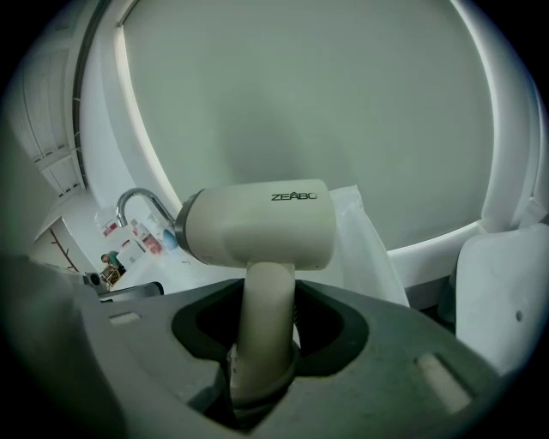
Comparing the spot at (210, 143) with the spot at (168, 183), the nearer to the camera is the spot at (210, 143).
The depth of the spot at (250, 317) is 71 mm.
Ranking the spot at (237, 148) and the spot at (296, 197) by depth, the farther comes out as the spot at (237, 148).
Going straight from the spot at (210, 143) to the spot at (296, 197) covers 447 mm.
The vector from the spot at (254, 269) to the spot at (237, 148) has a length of 396 mm.
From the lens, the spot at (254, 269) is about 84 mm away.
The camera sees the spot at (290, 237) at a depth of 75 mm.
